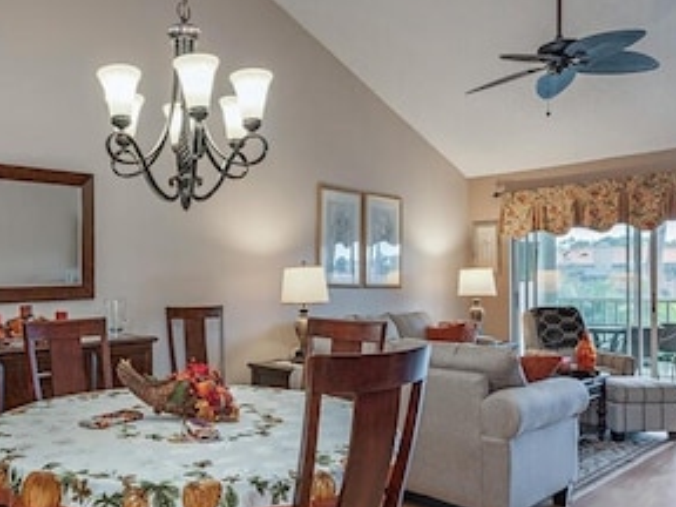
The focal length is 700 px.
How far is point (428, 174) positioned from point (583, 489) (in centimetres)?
388

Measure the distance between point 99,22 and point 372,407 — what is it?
11.4 ft

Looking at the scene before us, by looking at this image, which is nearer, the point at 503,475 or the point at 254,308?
the point at 503,475

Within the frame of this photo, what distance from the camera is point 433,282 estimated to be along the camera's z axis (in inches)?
292

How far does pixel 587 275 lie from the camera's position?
7941 millimetres

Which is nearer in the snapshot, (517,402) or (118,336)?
(517,402)

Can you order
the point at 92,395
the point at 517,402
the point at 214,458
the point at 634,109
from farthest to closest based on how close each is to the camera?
1. the point at 634,109
2. the point at 517,402
3. the point at 92,395
4. the point at 214,458

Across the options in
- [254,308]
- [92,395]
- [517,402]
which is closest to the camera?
[92,395]

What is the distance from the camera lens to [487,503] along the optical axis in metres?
3.38

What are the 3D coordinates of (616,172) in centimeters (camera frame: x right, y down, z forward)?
(261, -76, 739)

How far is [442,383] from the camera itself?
3541 millimetres

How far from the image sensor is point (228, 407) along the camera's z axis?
215 centimetres

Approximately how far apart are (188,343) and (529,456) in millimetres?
2147

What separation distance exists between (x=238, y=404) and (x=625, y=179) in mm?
5911

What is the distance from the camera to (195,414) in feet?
6.74

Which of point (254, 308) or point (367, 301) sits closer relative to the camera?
point (254, 308)

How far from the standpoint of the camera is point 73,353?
2.81 meters

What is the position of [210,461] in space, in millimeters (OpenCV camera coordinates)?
(-329, 527, 1725)

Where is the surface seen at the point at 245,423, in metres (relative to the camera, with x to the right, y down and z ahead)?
(-0.29, 0.53, 2.13)

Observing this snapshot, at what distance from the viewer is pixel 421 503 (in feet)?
12.8

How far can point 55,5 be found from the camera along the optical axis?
12.9ft

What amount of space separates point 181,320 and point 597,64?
114 inches

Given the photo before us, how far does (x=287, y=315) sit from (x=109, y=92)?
3.38 m
